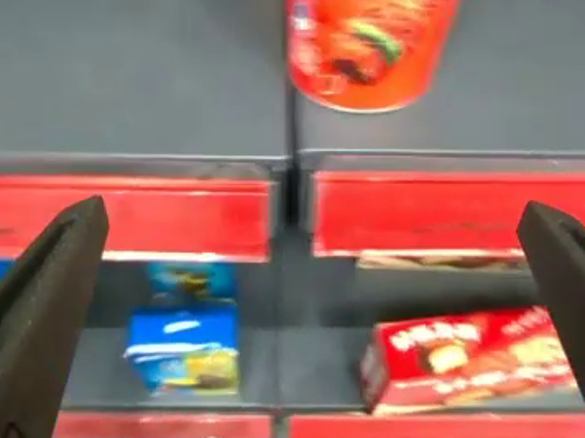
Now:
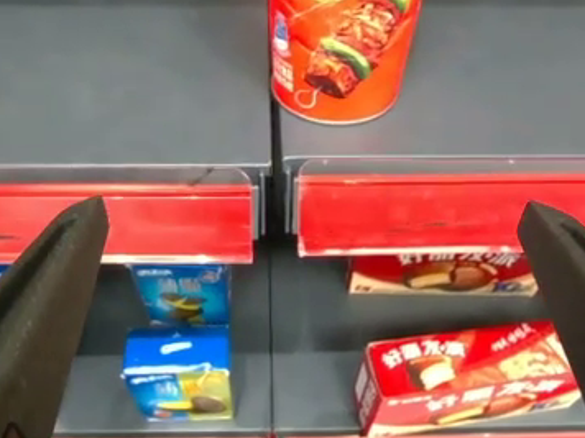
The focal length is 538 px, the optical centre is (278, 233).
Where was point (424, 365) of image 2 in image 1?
[434, 348]
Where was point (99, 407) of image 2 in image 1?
[104, 380]
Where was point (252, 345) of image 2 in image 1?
[258, 319]
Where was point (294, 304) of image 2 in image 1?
[302, 278]
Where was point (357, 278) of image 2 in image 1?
[367, 255]
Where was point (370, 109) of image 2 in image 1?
[397, 96]
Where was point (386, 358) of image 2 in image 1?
[395, 340]
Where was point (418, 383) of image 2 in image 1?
[427, 366]
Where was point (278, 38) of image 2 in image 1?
[298, 17]
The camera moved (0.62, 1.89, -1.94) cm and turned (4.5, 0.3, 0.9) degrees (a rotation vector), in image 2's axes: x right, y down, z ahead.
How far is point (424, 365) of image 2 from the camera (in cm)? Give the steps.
Same point in image 1: (434, 348)
Lens distortion: small
Corrected for the turn = (434, 348) rotated by (-4.5, -0.3, -0.9) degrees = (436, 390)
Disparity in y = 390 - 365 = 25 px
Pixels from centre = 390 - 233 = 157 px
Depth = (focal length * move down - pixels from centre * move ahead) / disparity = (538 * 1.89 - 157 * (-1.94)) / 25 = (1016.82 - (-304.58)) / 25 = 1321.4 / 25 = 52.9 cm
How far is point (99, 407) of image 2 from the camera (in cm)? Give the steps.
Same point in image 1: (104, 380)
Lens distortion: small
Corrected for the turn = (104, 380) rotated by (-4.5, -0.3, -0.9) degrees = (99, 430)
Disparity in y = 430 - 407 = 23 px
Pixels from centre = 430 - 233 = 197 px
Depth = (focal length * move down - pixels from centre * move ahead) / disparity = (538 * 1.89 - 197 * (-1.94)) / 23 = (1016.82 - (-382.18)) / 23 = 1399 / 23 = 60.8 cm
